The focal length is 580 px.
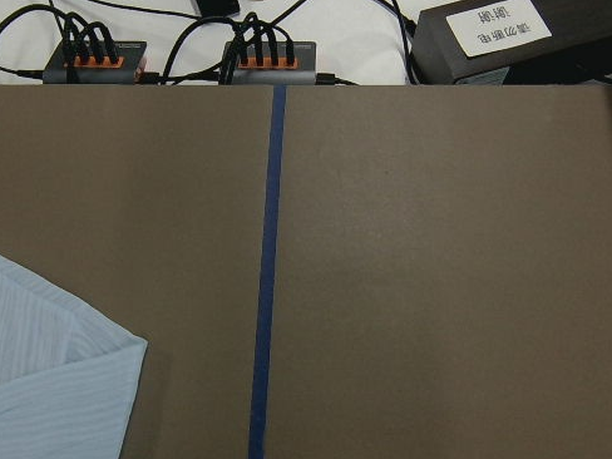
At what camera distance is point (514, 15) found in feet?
1.736

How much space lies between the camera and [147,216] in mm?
419

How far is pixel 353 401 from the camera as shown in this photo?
37.0 centimetres

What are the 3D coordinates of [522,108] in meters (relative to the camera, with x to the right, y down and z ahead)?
(0.164, -0.092, 0.451)

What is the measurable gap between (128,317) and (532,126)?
327 millimetres

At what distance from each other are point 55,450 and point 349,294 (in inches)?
8.38

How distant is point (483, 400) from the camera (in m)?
0.370

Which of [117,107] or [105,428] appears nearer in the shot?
[105,428]

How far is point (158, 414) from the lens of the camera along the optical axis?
14.44 inches

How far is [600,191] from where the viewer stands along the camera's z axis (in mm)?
425

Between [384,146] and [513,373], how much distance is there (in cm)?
18.2

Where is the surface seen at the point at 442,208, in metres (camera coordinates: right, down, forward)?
(0.097, -0.015, 0.420)

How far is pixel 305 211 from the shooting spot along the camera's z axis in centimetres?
42.0

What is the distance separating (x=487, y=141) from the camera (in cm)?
44.1

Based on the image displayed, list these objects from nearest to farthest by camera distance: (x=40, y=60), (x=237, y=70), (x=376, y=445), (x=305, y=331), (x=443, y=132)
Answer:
(x=376, y=445)
(x=305, y=331)
(x=443, y=132)
(x=237, y=70)
(x=40, y=60)

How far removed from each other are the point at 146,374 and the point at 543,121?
0.342m

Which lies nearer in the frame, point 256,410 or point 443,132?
point 256,410

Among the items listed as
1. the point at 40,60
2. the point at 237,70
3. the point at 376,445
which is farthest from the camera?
the point at 40,60

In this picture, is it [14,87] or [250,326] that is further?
[14,87]

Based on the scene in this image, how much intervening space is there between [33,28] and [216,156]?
1.102 ft

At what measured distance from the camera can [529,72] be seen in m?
0.529

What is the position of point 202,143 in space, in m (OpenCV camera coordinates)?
(-0.079, -0.066, 0.441)

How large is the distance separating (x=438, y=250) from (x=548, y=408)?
0.120 m
